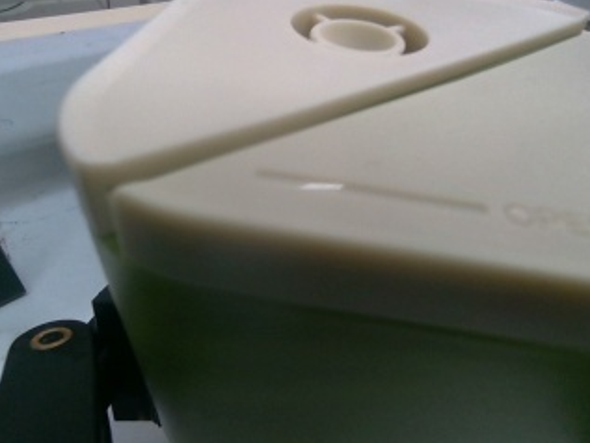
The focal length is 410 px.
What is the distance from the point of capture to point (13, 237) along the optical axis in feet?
0.581

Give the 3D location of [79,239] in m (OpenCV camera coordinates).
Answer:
(-0.097, 0.008, 0.180)

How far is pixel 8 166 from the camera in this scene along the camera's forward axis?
0.208 m

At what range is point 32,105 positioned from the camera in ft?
0.816

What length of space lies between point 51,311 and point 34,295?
1.1 centimetres

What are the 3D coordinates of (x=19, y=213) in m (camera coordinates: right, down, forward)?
(-0.129, -0.004, 0.187)

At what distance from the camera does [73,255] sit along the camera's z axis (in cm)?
17.3

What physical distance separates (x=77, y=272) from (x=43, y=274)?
0.043 ft

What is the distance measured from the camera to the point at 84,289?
0.163 meters

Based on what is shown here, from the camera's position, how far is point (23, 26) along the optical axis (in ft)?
1.087

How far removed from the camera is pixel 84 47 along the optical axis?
1.021 ft

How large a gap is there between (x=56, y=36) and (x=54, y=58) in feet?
0.135

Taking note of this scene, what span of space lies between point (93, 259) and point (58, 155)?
0.268 ft

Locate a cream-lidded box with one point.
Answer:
[415, 229]

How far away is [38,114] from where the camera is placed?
0.242 m
